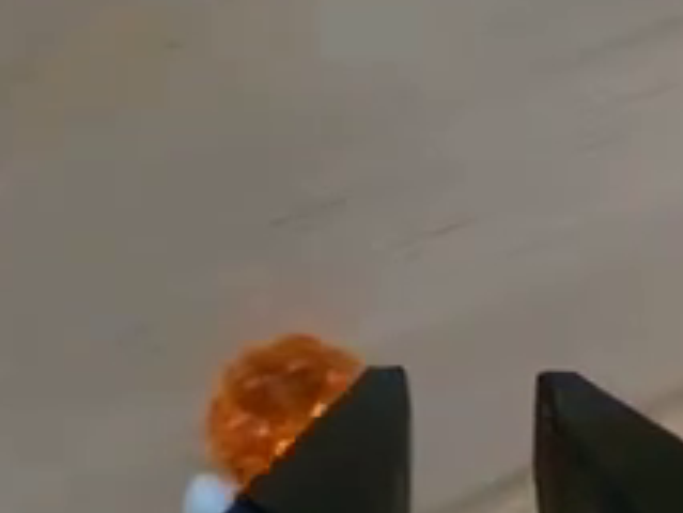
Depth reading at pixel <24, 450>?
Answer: Around 142 mm.
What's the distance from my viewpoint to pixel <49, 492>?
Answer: I'd say 144 mm.
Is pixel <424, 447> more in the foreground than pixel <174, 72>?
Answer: No
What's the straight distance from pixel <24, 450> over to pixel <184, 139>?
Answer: roughly 47 mm
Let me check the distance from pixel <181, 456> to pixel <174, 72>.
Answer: About 54 mm, straight-line.
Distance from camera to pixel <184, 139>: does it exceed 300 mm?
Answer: No
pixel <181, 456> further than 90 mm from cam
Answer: Yes
